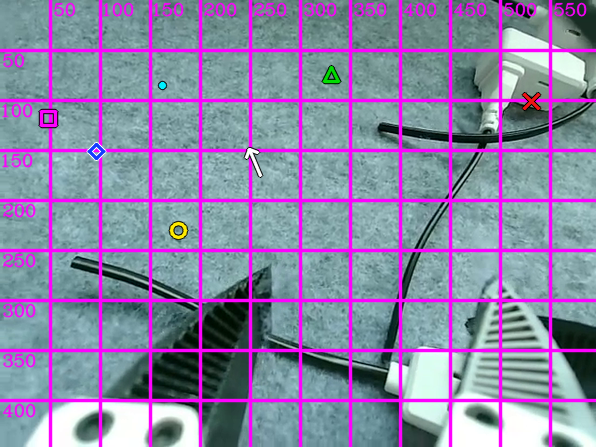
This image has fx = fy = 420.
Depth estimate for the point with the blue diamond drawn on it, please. 20.2 cm
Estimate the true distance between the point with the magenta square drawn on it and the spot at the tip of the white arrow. 9.8 cm
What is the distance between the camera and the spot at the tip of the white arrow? 21.5 cm
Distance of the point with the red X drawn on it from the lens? 24.4 cm
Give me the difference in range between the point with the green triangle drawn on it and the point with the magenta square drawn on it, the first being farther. 4.2 cm
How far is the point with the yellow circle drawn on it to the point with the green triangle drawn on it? 13.1 cm
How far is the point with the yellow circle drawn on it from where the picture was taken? 19.0 cm
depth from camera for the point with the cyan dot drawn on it 22.6 cm
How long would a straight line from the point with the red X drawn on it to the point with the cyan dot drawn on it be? 20.8 cm
